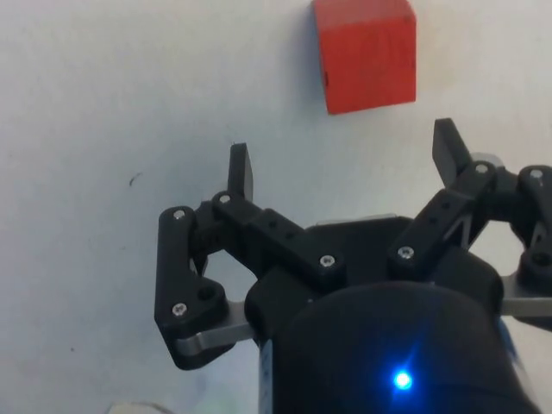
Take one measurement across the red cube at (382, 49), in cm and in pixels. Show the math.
Actual size ~ 4.8 cm
Edges: (321, 57), (416, 45)
Apparent size = sqrt((416 - 321)**2 + (57 - 45)**2) = 96 px
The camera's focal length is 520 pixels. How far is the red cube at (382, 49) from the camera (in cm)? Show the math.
Depth = focal length * actual size / apparent size = 520 * 4.8 / 96 = 26.0 cm
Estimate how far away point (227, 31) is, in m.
0.32
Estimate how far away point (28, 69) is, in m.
0.33
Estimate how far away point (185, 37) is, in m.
0.32
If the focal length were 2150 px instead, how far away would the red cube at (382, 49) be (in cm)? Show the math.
Depth = focal length * actual size / apparent size = 2150 * 4.8 / 96 = 107.5 cm
